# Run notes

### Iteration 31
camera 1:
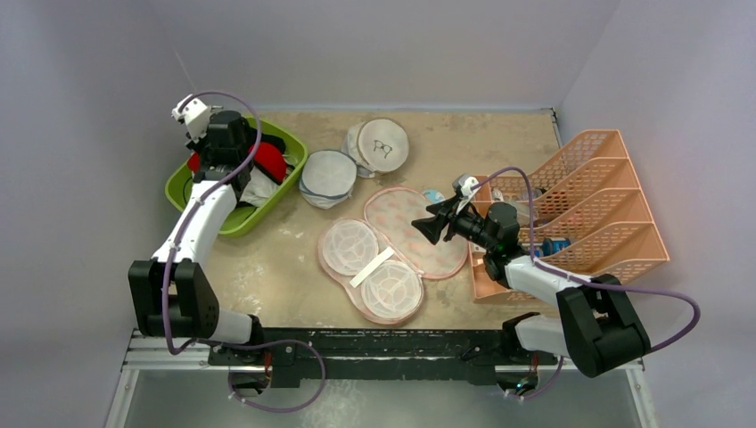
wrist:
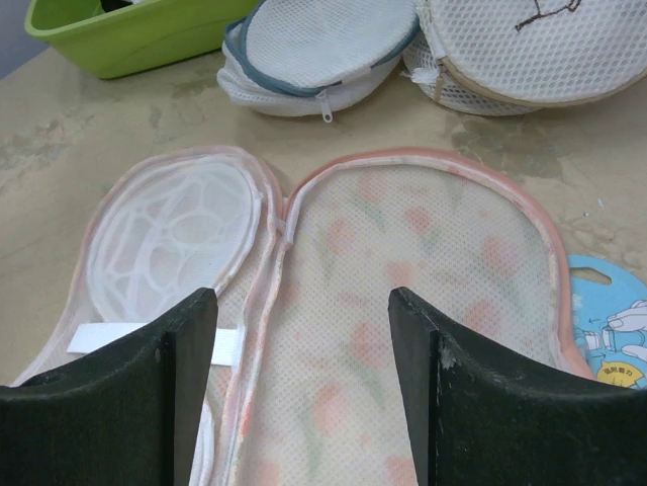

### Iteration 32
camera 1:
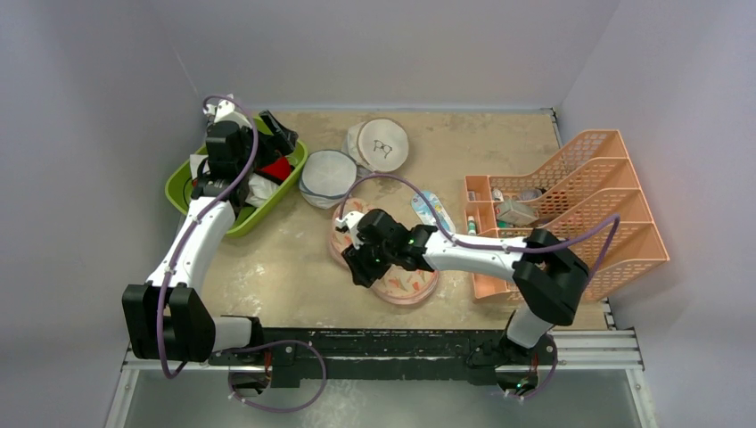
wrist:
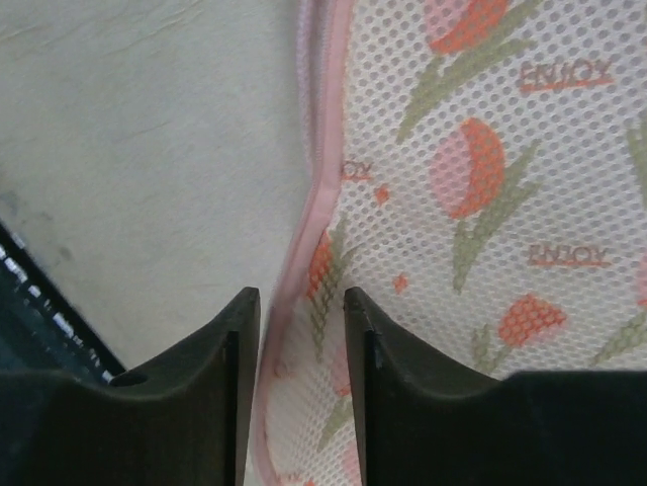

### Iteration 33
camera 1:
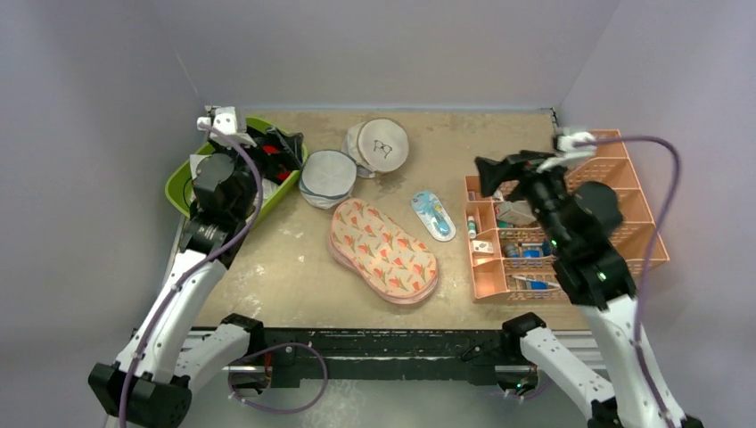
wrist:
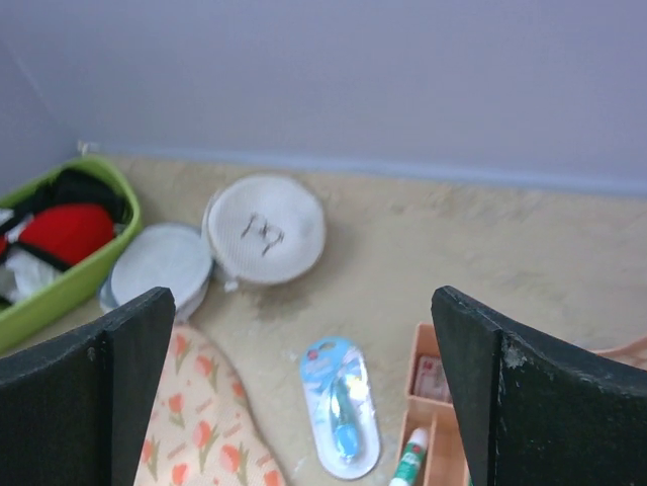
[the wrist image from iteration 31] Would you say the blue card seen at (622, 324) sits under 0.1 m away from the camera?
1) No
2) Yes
1)
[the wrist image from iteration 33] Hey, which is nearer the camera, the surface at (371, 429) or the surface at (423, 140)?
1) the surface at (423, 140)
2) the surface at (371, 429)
2)
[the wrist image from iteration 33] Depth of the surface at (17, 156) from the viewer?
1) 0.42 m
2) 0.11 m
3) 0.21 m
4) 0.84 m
4)
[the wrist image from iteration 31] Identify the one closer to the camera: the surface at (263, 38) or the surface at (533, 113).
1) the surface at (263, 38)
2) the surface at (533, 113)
2)
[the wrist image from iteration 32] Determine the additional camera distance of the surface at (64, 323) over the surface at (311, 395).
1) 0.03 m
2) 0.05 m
2)
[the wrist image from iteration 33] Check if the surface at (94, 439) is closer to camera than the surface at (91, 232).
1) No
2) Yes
2)
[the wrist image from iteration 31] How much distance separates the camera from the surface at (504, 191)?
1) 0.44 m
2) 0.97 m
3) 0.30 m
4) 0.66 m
3)
